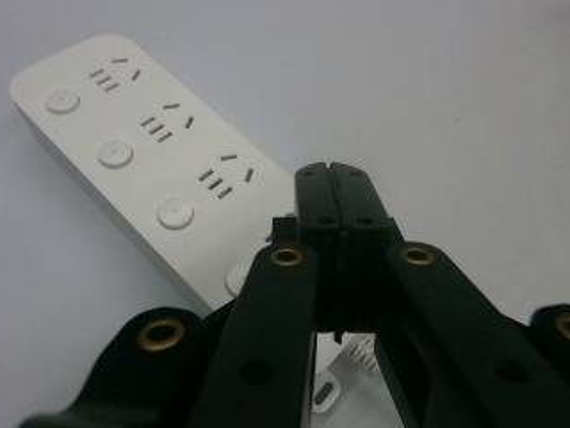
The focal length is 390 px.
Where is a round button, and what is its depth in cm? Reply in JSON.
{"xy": [177, 209], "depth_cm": 16.4}
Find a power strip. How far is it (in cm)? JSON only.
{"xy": [191, 191], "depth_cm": 17.0}
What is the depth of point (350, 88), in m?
0.261
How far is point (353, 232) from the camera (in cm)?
8.5
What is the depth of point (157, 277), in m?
0.181
